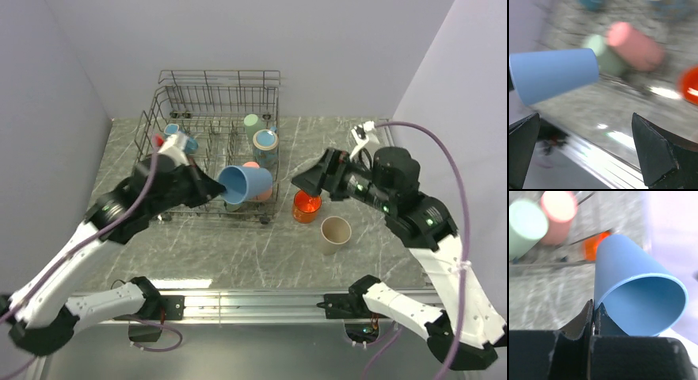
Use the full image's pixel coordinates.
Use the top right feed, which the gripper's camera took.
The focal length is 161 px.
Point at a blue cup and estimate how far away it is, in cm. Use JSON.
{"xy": [555, 75], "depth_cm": 23.9}
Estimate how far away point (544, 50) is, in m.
0.836
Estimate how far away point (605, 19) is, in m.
0.618
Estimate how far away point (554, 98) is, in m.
0.729
